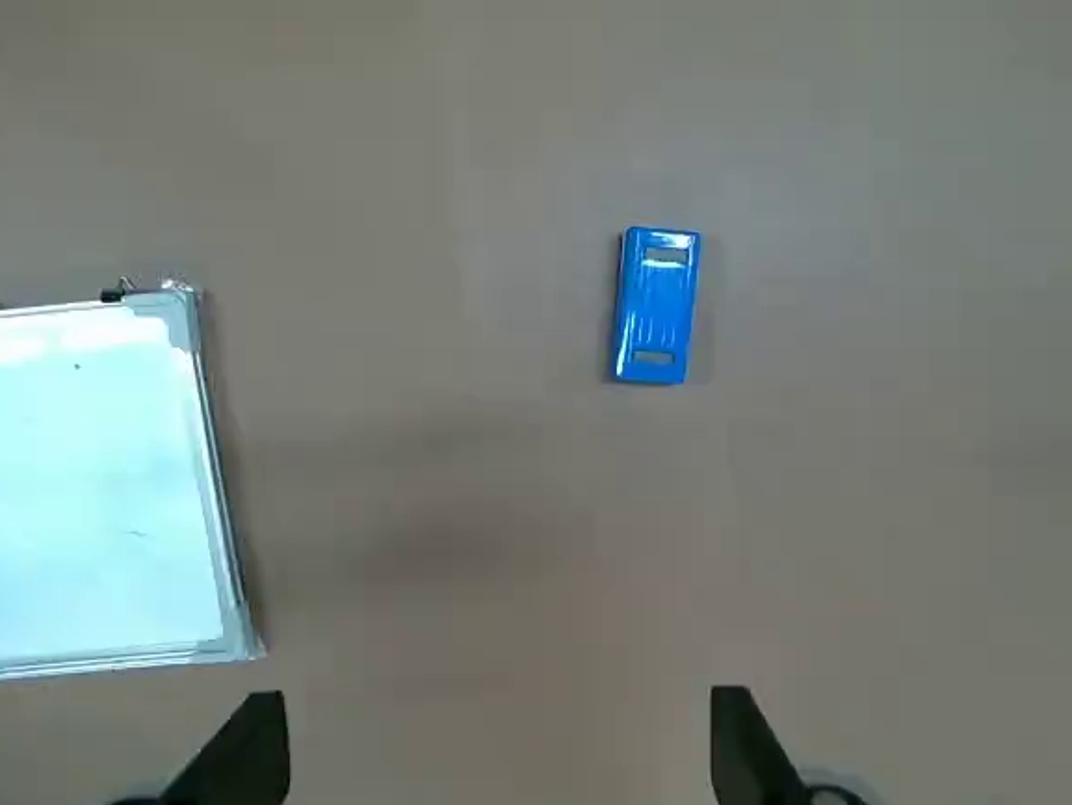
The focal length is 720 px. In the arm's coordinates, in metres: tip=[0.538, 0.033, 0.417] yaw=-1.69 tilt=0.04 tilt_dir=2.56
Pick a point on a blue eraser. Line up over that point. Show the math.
Blue eraser: at (660, 259)
Where the gripper would land: (545, 429)
Error right in the picture ≈ 0.083 m
Error up in the picture ≈ 0.125 m
Picture right, in the arm's axes = (cos(yaw), sin(yaw)) = (cos(-1.69), sin(-1.69)) = (-0.119, -0.993)
Picture up, in the arm's axes = (-sin(yaw), cos(yaw)) = (0.993, -0.119)
Move = error right × picture right + error up × picture up = 0.083 × (-0.119, -0.993) + 0.125 × (0.993, -0.119) = (0.114, -0.097) m
New position = tip + move = (0.538, 0.033) + (0.114, -0.097) = (0.652, -0.064) m
Length of the move = √(0.114² + (-0.097)²) = 0.150 m
Lined up to begin with (within 0.02 m)? 0.150 ≥ 0.02, so no
